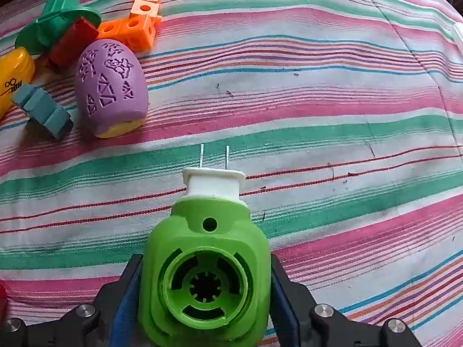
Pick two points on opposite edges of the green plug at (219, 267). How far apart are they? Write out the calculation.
Physical span ≈ 4.8 cm
Opposite edges: (143, 260), (270, 272)
Span in pixels = √((270 − 143)² + (272 − 260)²) = 128 px
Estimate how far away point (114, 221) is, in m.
0.128
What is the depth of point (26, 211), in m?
0.132
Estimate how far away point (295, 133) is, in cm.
13.9
